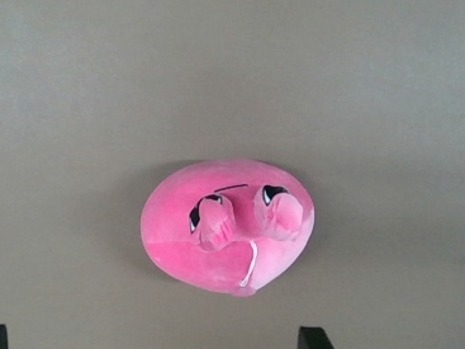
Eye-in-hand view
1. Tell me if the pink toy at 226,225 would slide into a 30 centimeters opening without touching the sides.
yes
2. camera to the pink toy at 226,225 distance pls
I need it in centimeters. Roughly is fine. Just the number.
43
